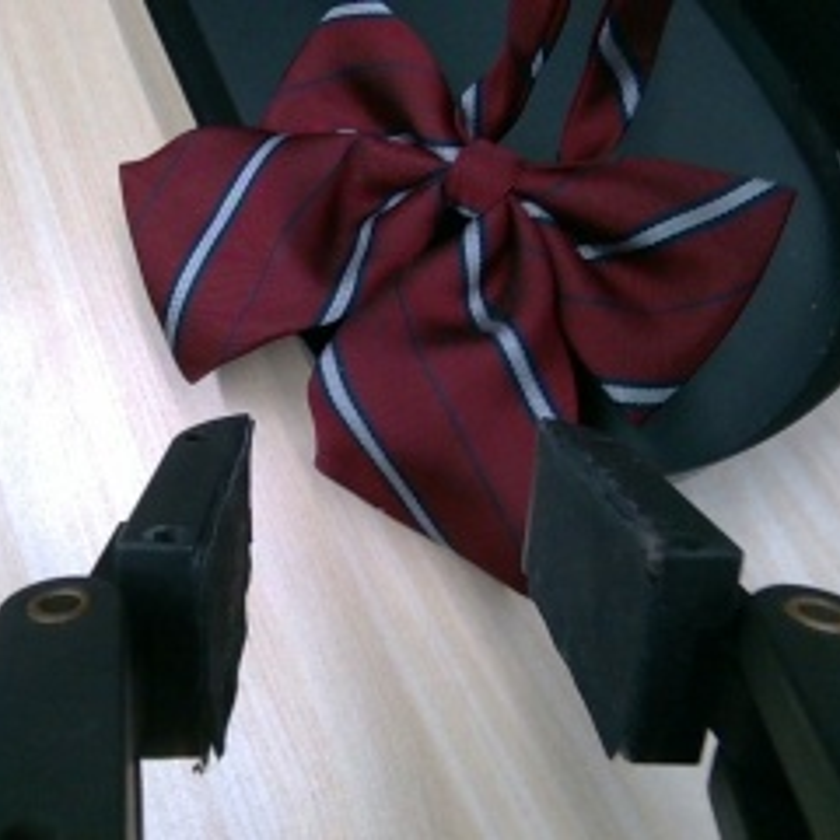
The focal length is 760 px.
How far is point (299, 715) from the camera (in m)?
0.188
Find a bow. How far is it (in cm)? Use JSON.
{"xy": [502, 281], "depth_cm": 17.5}
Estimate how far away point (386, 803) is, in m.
0.181
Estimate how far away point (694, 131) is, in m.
0.207
